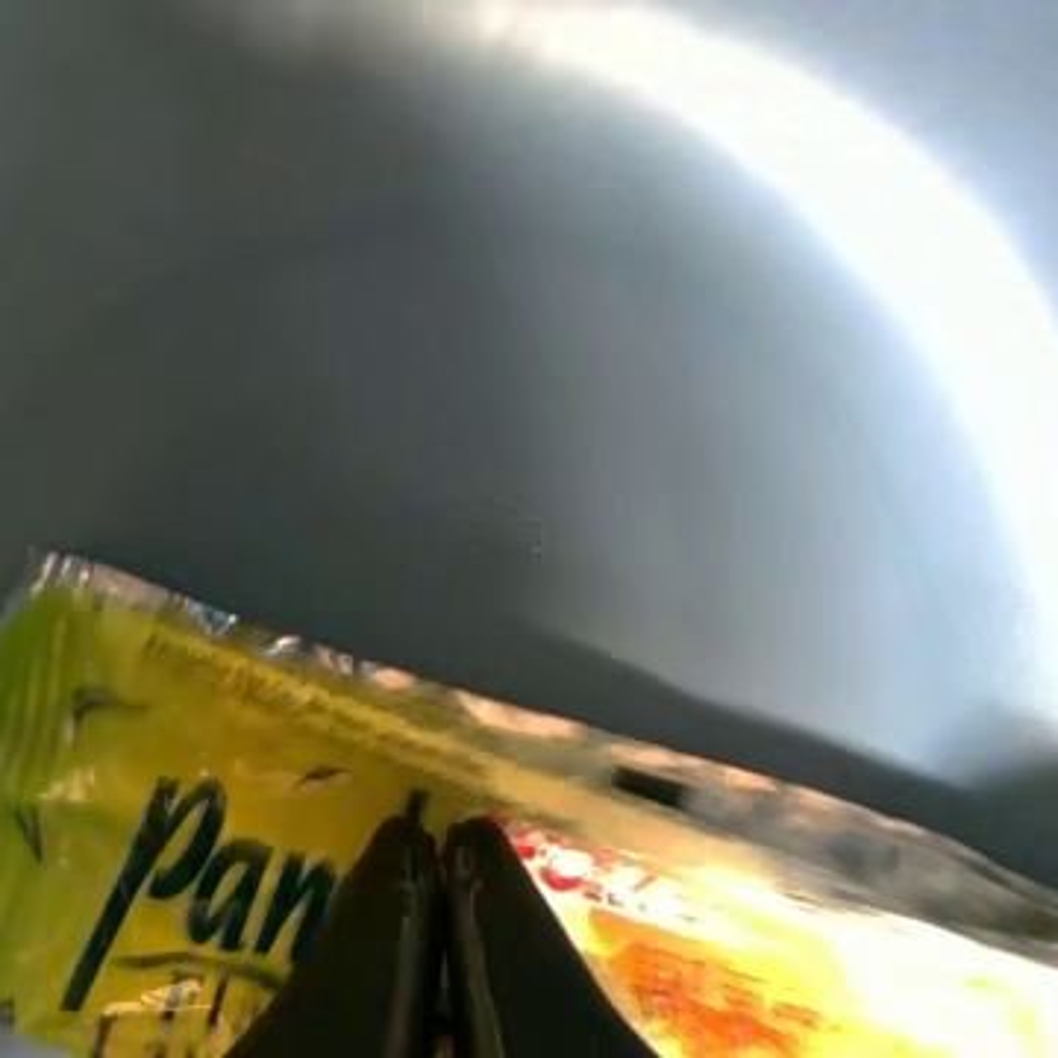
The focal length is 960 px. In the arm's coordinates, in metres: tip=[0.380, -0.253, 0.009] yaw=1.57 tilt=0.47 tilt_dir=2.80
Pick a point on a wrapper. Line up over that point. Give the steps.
Wrapper: pixel (189, 853)
Where the gripper would land: (401, 825)
Error right in the picture ≈ -0.023 m
Error up in the picture ≈ -0.001 m
Picture right, in the arm's axes = (cos(yaw), sin(yaw)) = (cos(1.57), sin(1.57)) = (0.001, 1.000)
Picture up, in the arm's axes = (-sin(yaw), cos(yaw)) = (-1.000, 0.001)
Move = error right * picture right + error up * picture up = -0.023 * (0.001, 1.000) + (-0.001) * (-1.000, 0.001) = (0.001, -0.023) m
Target = tip + move = (0.380, -0.253) + (0.001, -0.023) = (0.381, -0.276) m
Length of the move = sqrt(0.001^2 + (-0.023)^2) = 0.023 m
Lined up before the move (within 0.02 m)? 0.023 >= 0.02, so no
